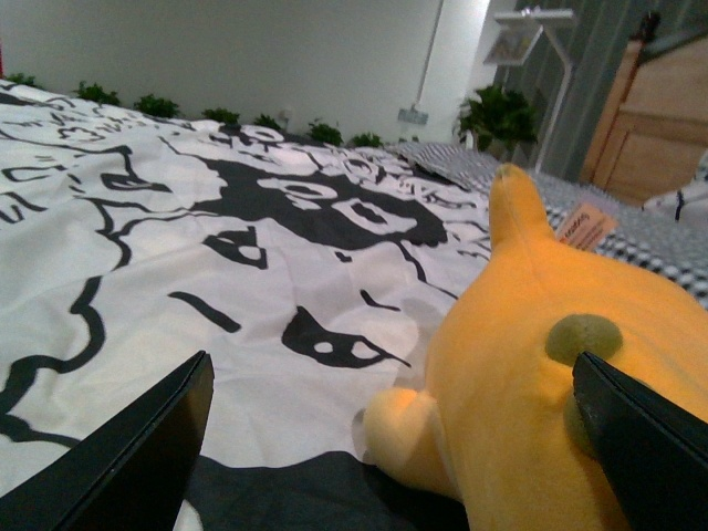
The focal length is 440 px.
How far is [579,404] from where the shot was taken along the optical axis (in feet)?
0.32

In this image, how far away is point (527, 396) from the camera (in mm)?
117

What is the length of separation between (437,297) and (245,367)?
0.673 feet

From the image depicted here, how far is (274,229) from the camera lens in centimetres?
44.7

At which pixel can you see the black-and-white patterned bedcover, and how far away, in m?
[166,254], 0.345 m

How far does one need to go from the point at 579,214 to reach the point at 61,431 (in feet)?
0.88

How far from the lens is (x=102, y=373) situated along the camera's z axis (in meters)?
0.23

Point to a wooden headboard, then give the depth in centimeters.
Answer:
(654,122), 150.2 centimeters

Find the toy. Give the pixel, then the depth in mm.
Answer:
(553, 376), 112 mm

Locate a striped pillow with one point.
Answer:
(466, 160)

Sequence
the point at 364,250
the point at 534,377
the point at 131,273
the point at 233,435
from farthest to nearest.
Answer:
the point at 364,250, the point at 131,273, the point at 233,435, the point at 534,377

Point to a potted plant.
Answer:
[498, 111]

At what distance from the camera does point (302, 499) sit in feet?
0.58

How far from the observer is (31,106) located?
0.89 metres

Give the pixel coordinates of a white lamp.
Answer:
[530,28]

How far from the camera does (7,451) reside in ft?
0.58

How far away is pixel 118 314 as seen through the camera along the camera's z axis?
0.27m

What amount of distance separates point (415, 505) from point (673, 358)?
12.1cm

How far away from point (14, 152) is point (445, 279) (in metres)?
0.56

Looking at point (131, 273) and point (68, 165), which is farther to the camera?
point (68, 165)

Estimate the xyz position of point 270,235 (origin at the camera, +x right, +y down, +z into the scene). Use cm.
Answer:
(-8.1, -3.4, 42.9)

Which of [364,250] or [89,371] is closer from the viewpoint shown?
[89,371]

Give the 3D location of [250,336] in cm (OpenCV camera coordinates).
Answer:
(-6.5, 4.2, 27.6)
